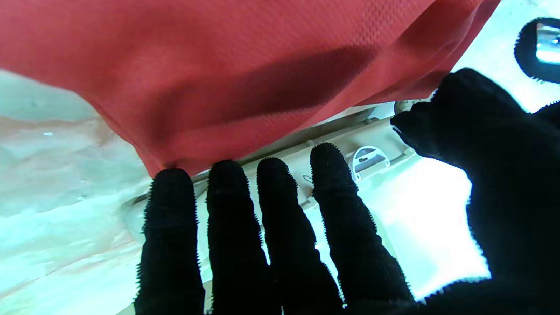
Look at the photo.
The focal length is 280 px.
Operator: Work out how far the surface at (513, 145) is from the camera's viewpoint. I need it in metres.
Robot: 0.059 m
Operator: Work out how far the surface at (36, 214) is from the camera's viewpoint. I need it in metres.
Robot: 0.173 m
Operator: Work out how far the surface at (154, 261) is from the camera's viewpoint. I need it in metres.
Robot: 0.092 m
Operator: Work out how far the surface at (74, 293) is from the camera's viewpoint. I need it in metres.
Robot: 0.379 m
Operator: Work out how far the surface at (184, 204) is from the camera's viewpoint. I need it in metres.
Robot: 0.105 m
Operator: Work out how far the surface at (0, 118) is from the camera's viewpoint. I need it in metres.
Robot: 0.109 m
